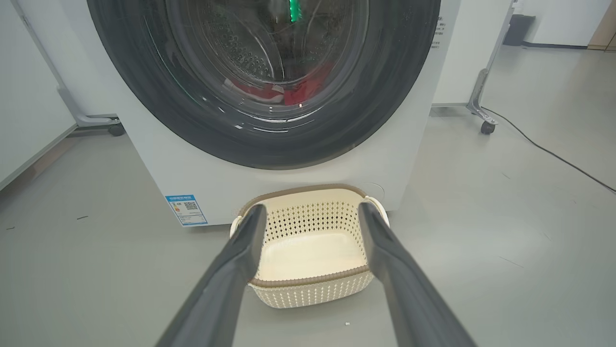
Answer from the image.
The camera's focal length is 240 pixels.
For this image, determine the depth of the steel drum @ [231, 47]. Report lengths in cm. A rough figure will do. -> 40 cm
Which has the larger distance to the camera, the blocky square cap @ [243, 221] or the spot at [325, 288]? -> I don't see the blocky square cap anywhere in the frame.
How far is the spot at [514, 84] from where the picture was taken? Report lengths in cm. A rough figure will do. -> 140 cm
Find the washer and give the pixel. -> [216, 188]
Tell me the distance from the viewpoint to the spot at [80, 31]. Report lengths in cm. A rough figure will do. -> 30 cm
